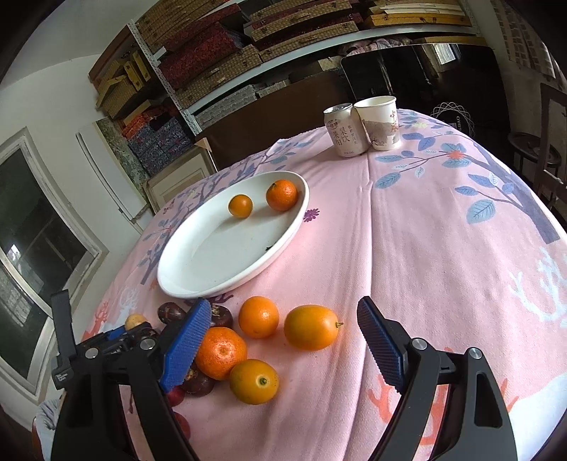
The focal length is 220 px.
Coming at the paper cup from the side opposite the small orange near <258, 316>: is that the right or left in the camera image?
Right
A rangefinder aimed at the paper cup accidentally measured the small orange near <258, 316> instead. Is the resulting reading for the paper cup too low or too high?
Too low
A puck slides from the paper cup horizontally toward the left border of the image. Will it go over the image's central vertical line?
Yes
Should the photographer's focus distance for the small orange near <258, 316> be set nearer or farther compared with that for the paper cup?
Nearer
